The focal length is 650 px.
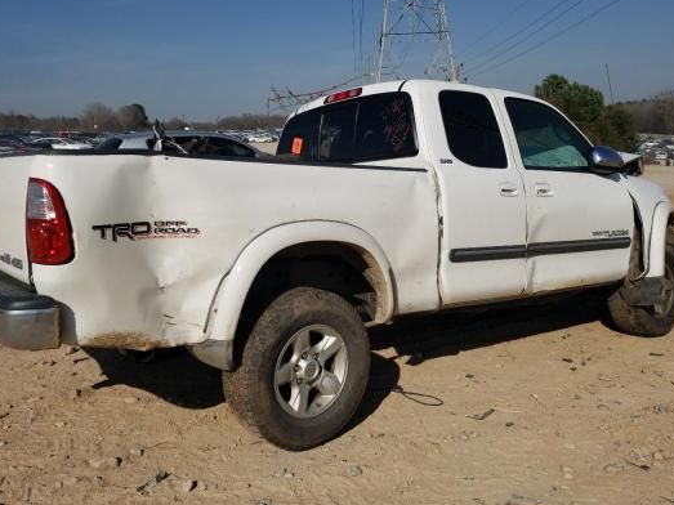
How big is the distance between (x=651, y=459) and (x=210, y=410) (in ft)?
8.04

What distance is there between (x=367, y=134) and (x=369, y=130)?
0.03 m

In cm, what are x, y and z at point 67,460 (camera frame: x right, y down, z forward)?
(-138, 107, 332)

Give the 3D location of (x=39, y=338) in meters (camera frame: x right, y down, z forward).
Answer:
(-1.27, 0.37, 2.76)

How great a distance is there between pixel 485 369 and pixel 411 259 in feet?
4.49

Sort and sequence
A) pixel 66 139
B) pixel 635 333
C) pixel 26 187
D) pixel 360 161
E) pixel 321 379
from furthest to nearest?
pixel 66 139 > pixel 635 333 > pixel 360 161 > pixel 321 379 > pixel 26 187

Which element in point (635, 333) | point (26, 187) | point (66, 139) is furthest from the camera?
point (66, 139)

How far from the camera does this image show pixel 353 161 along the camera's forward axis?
4.59m

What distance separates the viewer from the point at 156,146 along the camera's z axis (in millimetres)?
3873

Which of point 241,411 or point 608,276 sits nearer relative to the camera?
point 241,411

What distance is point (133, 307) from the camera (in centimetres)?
292

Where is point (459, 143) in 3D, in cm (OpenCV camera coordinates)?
(79, -70, 424)

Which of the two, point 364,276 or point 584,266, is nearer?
point 364,276

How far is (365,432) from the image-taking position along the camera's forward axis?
12.2ft

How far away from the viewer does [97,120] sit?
2454 inches

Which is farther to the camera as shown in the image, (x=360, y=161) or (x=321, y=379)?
(x=360, y=161)

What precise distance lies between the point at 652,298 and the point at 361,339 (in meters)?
2.80

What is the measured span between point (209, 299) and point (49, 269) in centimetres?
71

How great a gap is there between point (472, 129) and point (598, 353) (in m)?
2.09

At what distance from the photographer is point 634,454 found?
344 cm

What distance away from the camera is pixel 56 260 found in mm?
2768

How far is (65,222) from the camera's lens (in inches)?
108

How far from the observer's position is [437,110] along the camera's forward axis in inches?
167
